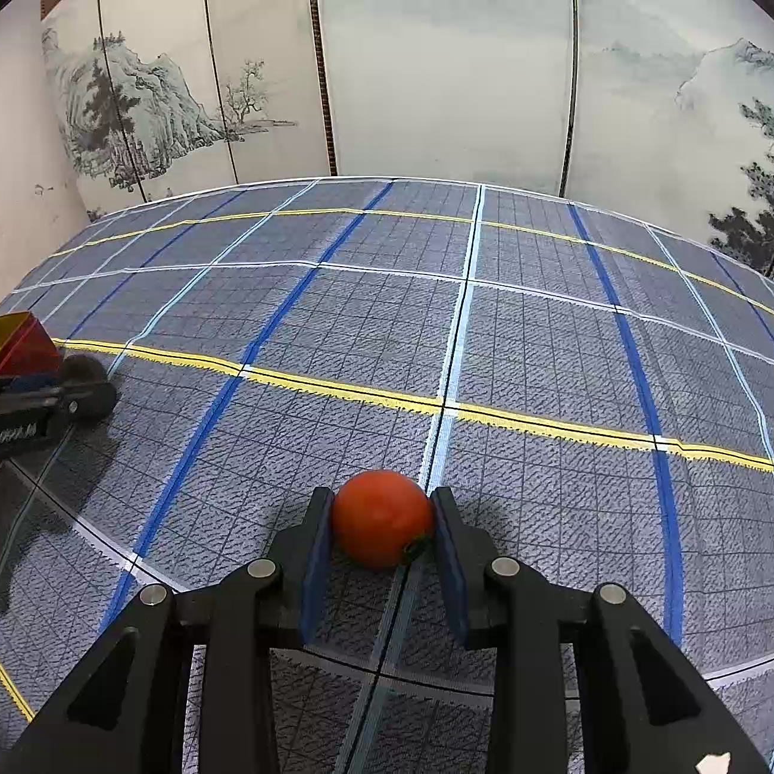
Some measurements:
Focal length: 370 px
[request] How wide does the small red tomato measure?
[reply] 29 mm
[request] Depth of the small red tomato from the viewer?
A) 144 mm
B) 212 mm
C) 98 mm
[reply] C
